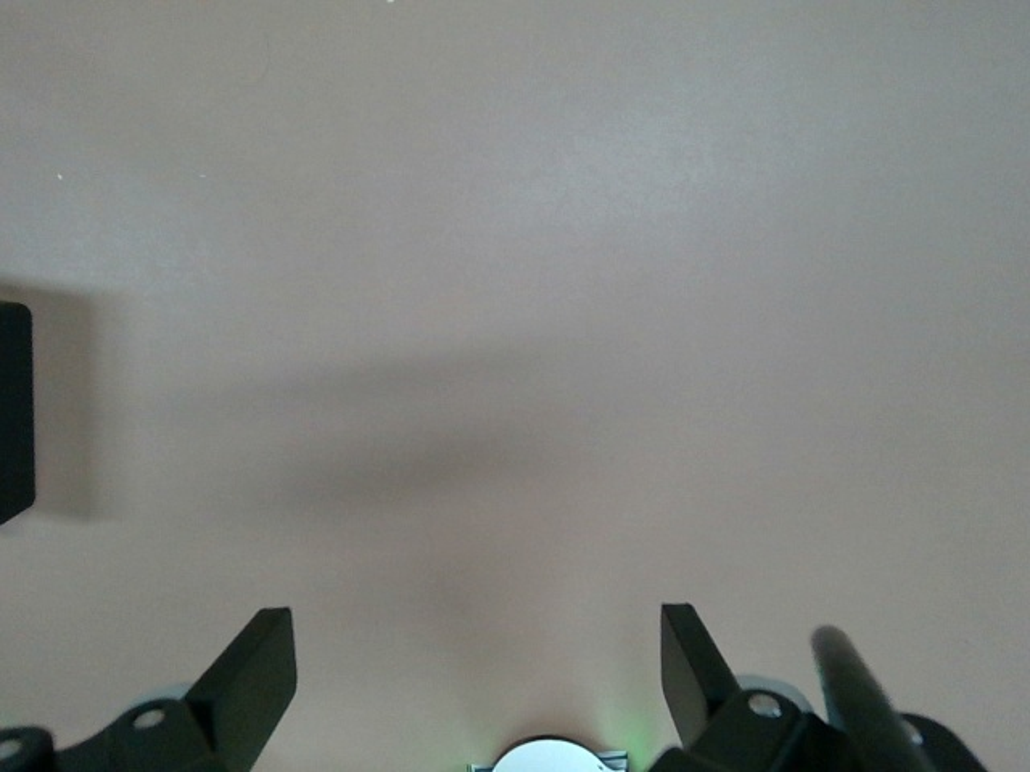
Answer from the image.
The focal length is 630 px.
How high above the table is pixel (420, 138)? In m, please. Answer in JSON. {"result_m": 0.000}
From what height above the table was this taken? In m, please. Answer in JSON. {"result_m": 0.616}
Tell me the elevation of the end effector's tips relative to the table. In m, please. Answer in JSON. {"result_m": 0.469}
